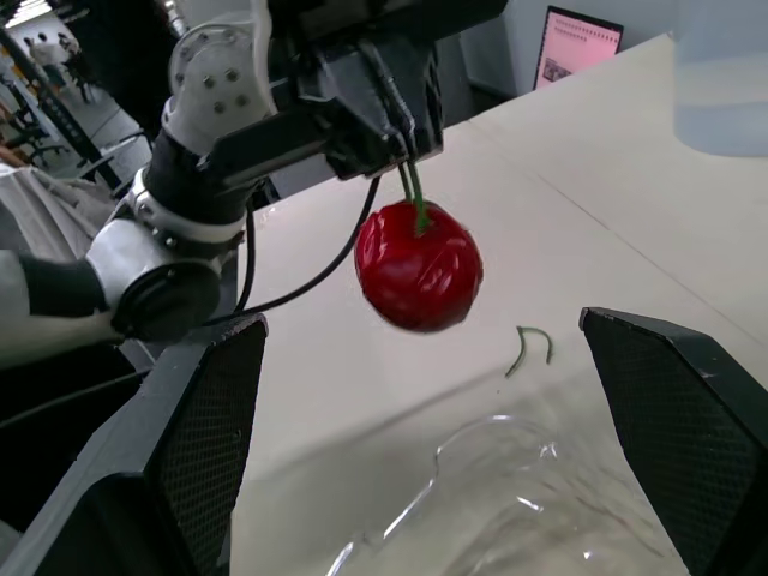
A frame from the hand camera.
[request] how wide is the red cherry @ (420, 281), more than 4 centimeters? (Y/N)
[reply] N
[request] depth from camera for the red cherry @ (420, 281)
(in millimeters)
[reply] about 100 millimeters
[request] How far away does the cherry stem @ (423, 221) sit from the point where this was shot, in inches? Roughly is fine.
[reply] about 4 inches
